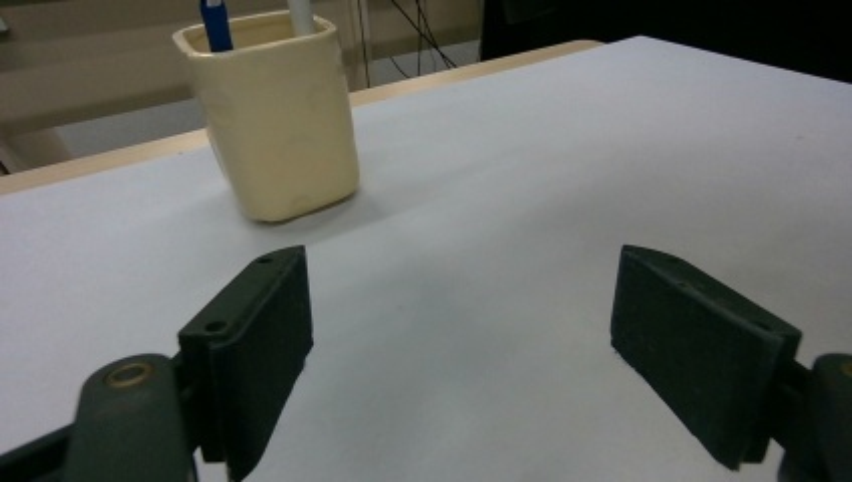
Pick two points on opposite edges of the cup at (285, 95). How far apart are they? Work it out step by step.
Real size ≈ 8.1 cm
Opposite edges: (208, 124), (344, 74)
Size in pixels = √((344 - 208)² + (124 - 74)²) = 145 px
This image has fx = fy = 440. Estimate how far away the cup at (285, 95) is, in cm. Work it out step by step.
Depth = focal length · real size / size in pixels = 440 · 8.1 / 145 = 24.6 cm
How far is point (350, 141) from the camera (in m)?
0.284
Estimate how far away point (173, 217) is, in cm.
30.1
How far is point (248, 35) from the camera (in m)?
0.284
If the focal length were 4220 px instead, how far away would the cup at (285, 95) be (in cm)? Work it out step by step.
Depth = focal length · real size / size in pixels = 4220 · 8.1 / 145 = 235.7 cm
